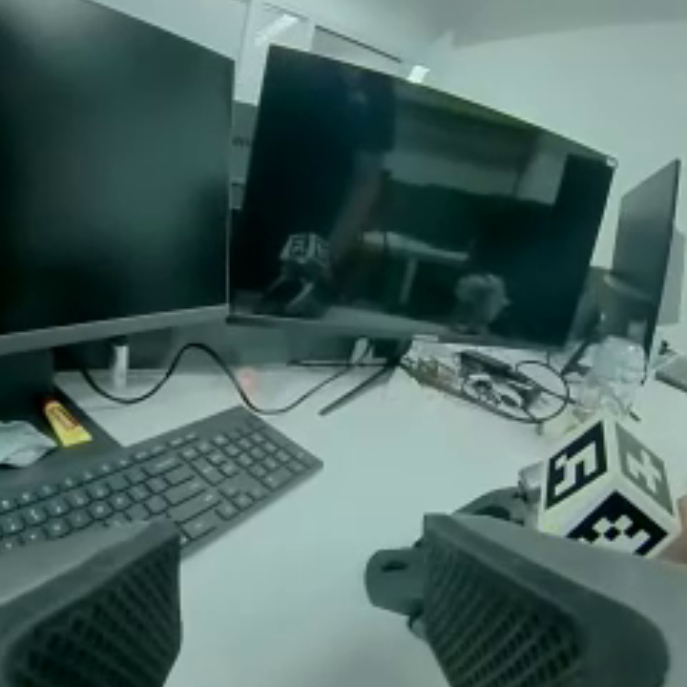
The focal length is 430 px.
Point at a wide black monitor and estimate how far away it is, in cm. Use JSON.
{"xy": [402, 213], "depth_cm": 59.0}
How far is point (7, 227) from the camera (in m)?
0.309
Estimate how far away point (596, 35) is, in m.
2.341
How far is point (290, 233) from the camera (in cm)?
56.0
